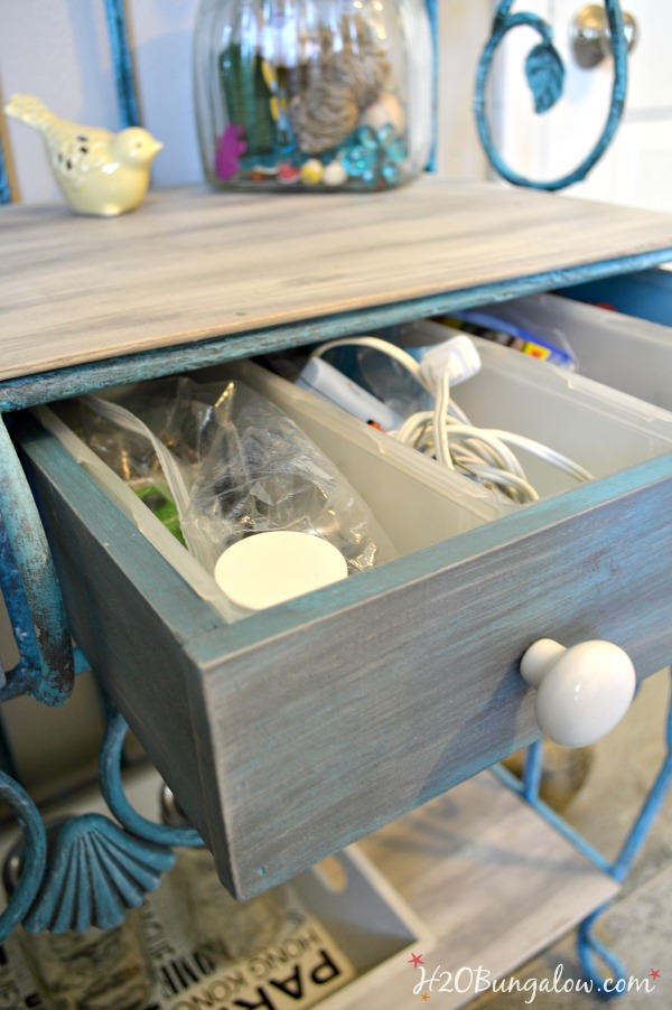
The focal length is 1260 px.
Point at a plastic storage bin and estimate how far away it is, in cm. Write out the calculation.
Pixel: (354, 454)
Edge pixels: (42, 423), (509, 507)
Apparent span = √((509 − 42)² + (507 − 423)²) = 474 px
Real span ≈ 19.5 cm
Distance = focal length × real span / apparent span = 1260 × 19.5 / 474 = 51.8 cm
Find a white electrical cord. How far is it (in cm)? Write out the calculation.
Pixel: (460, 432)
Edge pixels: (330, 340), (581, 482)
Apparent span = √((581 − 330)² + (482 − 340)²) = 288 px
Real span ≈ 12.5 cm
Distance = focal length × real span / apparent span = 1260 × 12.5 / 288 = 54.7 cm
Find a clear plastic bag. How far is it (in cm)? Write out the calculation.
Pixel: (232, 468)
Edge pixels: (84, 399), (393, 549)
Apparent span = √((393 − 84)² + (549 − 399)²) = 343 px
Real span ≈ 14.8 cm
Distance = focal length × real span / apparent span = 1260 × 14.8 / 343 = 54.4 cm
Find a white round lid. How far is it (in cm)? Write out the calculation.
Pixel: (277, 568)
Edge pixels: (215, 578), (344, 558)
Apparent span = √((344 − 215)² + (578 − 558)²) = 131 px
Real span ≈ 4.7 cm
Distance = focal length × real span / apparent span = 1260 × 4.7 / 131 = 45.2 cm
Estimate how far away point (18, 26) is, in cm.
75.4
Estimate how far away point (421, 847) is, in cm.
89.8
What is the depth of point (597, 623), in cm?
48.5
